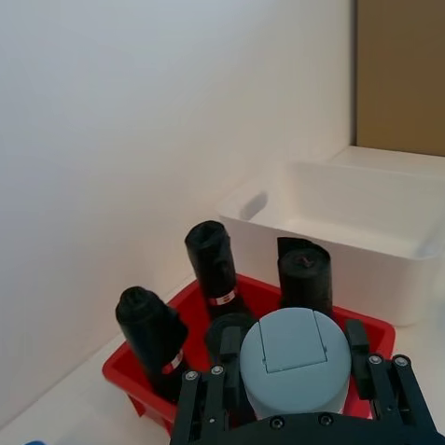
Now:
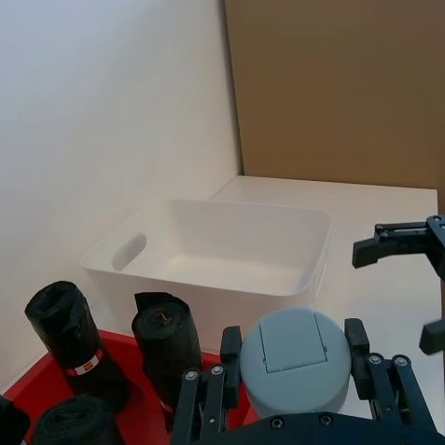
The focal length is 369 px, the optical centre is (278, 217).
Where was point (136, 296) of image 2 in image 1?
[278, 239]
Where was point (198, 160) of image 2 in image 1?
[315, 127]
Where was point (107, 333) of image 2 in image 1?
[239, 275]
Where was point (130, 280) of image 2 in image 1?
[258, 229]
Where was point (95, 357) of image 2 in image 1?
[232, 292]
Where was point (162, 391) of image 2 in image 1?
hidden
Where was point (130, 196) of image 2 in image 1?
[255, 156]
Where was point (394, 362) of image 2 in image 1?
on the gripper
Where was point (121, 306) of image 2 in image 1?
[246, 253]
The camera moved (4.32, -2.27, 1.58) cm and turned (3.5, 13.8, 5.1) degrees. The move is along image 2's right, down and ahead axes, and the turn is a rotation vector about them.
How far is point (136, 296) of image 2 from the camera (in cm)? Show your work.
Match in image 1: (278, 239)
Lens distortion: small
With the camera's turn undone = (278, 239) rotated by (-3.5, -13.8, -5.1) degrees = (190, 267)
Parallax in x = 190 - 136 = 54 px
Pixels from centre = 190 - 278 = -88 px
Depth = (focal length * move right - pixels from centre * move ahead) / parallax = (369 * 4.32 - (-88) * 1.58) / 54 = (1594.08 - (-139.04)) / 54 = 1733.12 / 54 = 32.1 cm
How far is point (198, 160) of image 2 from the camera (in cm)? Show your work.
Match in image 1: (315, 127)
Lens distortion: small
With the camera's turn undone = (315, 127) rotated by (-3.5, -13.8, -5.1) degrees = (219, 151)
Parallax in x = 219 - 198 = 21 px
Pixels from centre = 219 - 278 = -59 px
Depth = (focal length * move right - pixels from centre * move ahead) / parallax = (369 * 4.32 - (-59) * 1.58) / 21 = (1594.08 - (-93.22)) / 21 = 1687.3 / 21 = 80.3 cm
